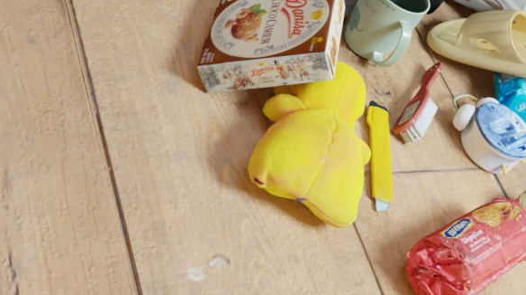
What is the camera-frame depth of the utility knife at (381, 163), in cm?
97.1
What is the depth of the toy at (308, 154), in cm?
89.5
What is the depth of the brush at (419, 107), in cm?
107.7
